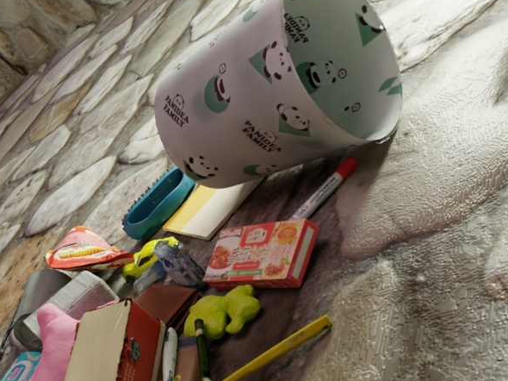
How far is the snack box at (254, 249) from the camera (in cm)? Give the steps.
Edges: (211, 253), (312, 252)
Physical size across the view ~ 11.8 cm
Size in pixels = sqrt((312 - 211)**2 + (253 - 252)**2) = 101 px
Focal length ~ 790 px
Depth = focal length * physical size / size in pixels = 790 * 11.8 / 101 = 92.3 cm
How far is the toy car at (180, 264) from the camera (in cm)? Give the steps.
Edges: (157, 242), (202, 289)
Physical size across the view ~ 8.5 cm
Size in pixels = sqrt((202 - 157)**2 + (289 - 242)**2) = 65 px
Depth = focal length * physical size / size in pixels = 790 * 8.5 / 65 = 103.3 cm
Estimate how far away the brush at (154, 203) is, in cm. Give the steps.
Edges: (127, 235), (186, 176)
Physical size across the view ~ 13.0 cm
Size in pixels = sqrt((186 - 127)**2 + (235 - 176)**2) = 83 px
Depth = focal length * physical size / size in pixels = 790 * 13.0 / 83 = 123.7 cm
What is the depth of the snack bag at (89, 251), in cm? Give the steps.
Edges: (46, 254), (133, 253)
Physical size across the view ~ 13.2 cm
Size in pixels = sqrt((133 - 46)**2 + (254 - 253)**2) = 87 px
Depth = focal length * physical size / size in pixels = 790 * 13.2 / 87 = 119.9 cm
